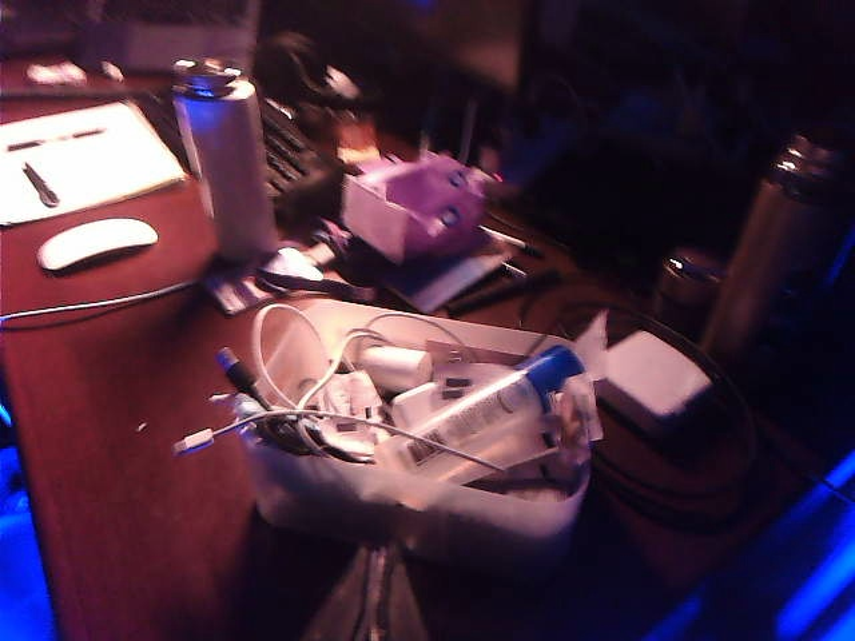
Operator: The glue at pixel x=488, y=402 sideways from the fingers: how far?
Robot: 1.5 in right or so.
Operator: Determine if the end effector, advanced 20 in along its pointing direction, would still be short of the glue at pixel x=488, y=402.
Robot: no
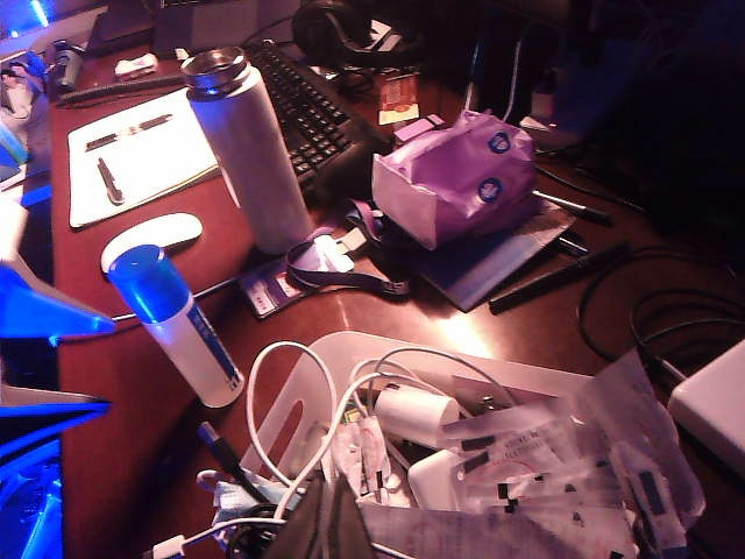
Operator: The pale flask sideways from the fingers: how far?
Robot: 4.5 in left or so.
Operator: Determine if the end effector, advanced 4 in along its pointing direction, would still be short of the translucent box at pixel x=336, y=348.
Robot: yes
